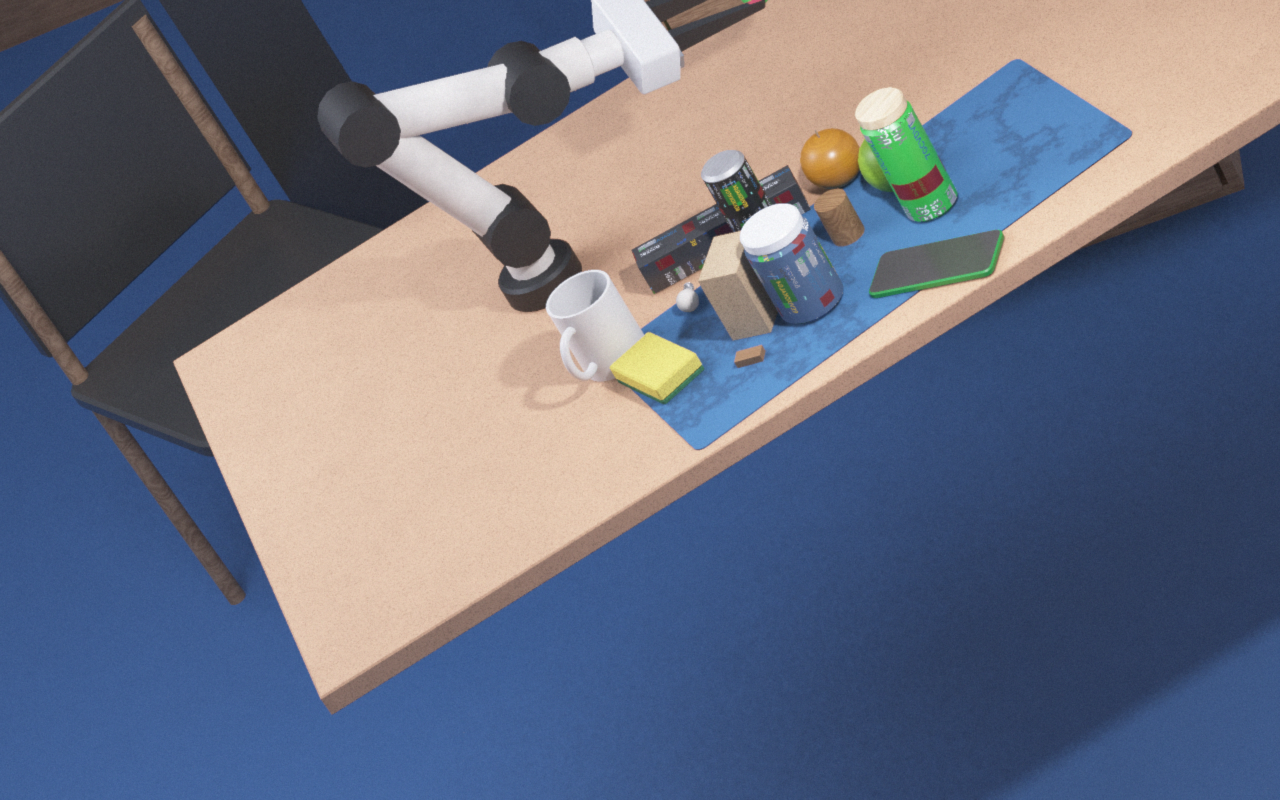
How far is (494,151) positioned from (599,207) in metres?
1.980

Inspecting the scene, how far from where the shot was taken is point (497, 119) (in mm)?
6781

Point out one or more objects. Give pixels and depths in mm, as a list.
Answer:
- sponge (656, 368): 4379 mm
- cylinder (839, 217): 4413 mm

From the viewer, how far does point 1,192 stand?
5.656m

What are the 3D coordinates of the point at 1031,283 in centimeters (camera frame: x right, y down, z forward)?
(55.8, -16.6, 571.0)

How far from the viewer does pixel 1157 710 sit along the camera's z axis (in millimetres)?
4914

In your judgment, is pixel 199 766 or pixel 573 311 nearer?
pixel 573 311

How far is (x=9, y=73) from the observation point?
25.624ft

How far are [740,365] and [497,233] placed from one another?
14.95 inches

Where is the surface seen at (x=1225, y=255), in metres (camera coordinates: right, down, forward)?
(0.811, -0.200, 5.548)

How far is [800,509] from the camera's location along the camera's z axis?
5.560m

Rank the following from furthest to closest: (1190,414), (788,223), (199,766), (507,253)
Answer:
(199,766) → (1190,414) → (507,253) → (788,223)

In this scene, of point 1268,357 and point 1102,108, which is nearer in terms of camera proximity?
point 1102,108

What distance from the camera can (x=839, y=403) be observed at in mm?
5706

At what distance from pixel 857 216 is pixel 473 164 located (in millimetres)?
2338

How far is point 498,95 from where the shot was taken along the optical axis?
4492mm

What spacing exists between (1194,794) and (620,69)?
230.2cm

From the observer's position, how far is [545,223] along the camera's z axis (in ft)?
15.041
